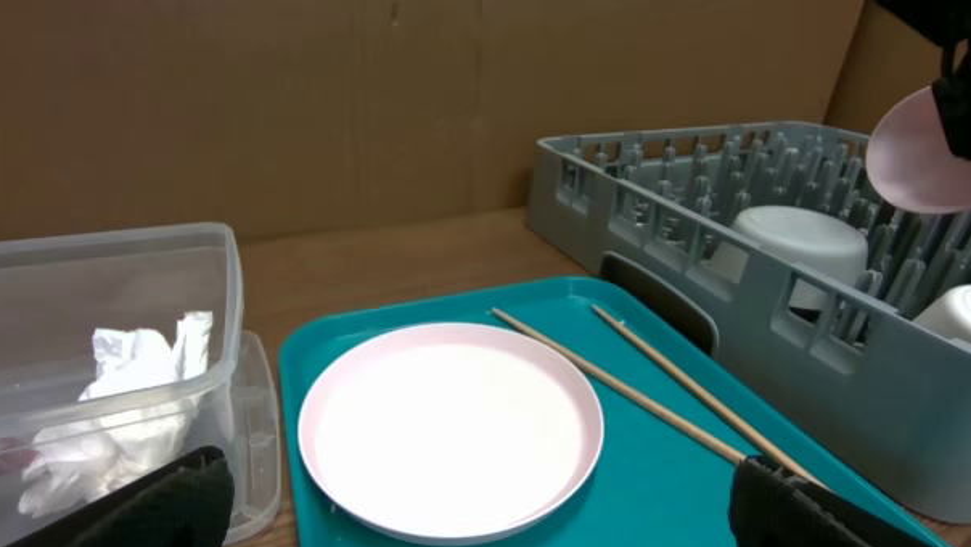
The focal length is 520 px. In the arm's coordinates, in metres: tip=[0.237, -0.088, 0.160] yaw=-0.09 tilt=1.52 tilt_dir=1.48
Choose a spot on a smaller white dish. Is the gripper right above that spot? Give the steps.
Smaller white dish: at (958, 316)
Going straight down, the gripper lands: below the image
Gap right in the image ≈ 0.269 m
Gap up in the image ≈ 0.180 m
Image right, in the arm's axes = (cos(yaw), sin(yaw)) = (cos(-0.09), sin(-0.09)) = (0.996, -0.090)
Image up, in the arm's axes = (-sin(yaw), cos(yaw)) = (0.090, 0.996)
Move = gap right * image right + gap up * image up = 0.269 * (0.996, -0.090) + 0.180 * (0.090, 0.996) = (0.284, 0.155) m
Goal = tip + move = (0.237, -0.088) + (0.284, 0.155) = (0.521, 0.067) m
Distance to move = sqrt(0.284^2 + 0.155^2) = 0.324 m
Lined up (within 0.02 m)? 0.324 >= 0.02, so no
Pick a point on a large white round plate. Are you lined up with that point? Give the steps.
Large white round plate: at (452, 425)
Going straight down, the gripper lands: below the image
Gap right in the image ≈ -0.012 m
Gap up in the image ≈ 0.187 m
Image right, in the arm's axes = (cos(yaw), sin(yaw)) = (cos(-0.09), sin(-0.09)) = (0.996, -0.090)
Image up, in the arm's axes = (-sin(yaw), cos(yaw)) = (0.090, 0.996)
Move = gap right * image right + gap up * image up = -0.012 * (0.996, -0.090) + 0.187 * (0.090, 0.996) = (0.005, 0.187) m
Goal = tip + move = (0.237, -0.088) + (0.005, 0.187) = (0.242, 0.099) m
Distance to move = sqrt(0.005^2 + 0.187^2) = 0.187 m
Lined up (within 0.02 m)? 0.187 >= 0.02, so no
